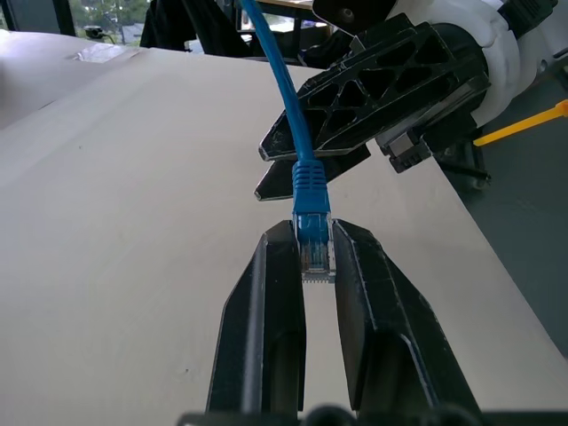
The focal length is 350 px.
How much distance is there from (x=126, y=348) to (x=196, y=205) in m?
0.109

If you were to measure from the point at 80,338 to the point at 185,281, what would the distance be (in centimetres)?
5.3

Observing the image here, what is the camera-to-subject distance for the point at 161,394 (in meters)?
0.138

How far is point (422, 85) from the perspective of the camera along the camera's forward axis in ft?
0.368

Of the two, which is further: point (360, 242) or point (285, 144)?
point (285, 144)

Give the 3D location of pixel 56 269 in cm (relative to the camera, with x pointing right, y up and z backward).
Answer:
(-12.0, -2.9, -18.3)

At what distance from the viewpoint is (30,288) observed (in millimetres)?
172

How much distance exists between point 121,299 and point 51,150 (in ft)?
0.590

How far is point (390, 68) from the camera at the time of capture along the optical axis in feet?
0.373

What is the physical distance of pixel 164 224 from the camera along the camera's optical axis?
22.1 cm

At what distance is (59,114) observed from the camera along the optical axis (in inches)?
13.28

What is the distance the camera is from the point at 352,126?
0.367 ft

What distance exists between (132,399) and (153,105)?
12.63 inches

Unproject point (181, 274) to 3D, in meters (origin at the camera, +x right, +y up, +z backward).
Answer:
(-0.055, -0.033, -0.189)

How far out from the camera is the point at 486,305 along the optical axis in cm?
18.9

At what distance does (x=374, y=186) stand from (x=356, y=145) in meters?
0.170

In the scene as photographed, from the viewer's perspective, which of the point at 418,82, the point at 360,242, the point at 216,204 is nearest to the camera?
the point at 360,242

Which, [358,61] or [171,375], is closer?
[358,61]

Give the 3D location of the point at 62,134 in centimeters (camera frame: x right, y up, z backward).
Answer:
(-19.4, 7.0, -30.4)

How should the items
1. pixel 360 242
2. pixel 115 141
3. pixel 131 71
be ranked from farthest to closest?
pixel 131 71 → pixel 115 141 → pixel 360 242

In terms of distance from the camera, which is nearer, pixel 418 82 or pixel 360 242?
pixel 360 242

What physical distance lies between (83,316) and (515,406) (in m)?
0.194

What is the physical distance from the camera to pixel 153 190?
0.249m
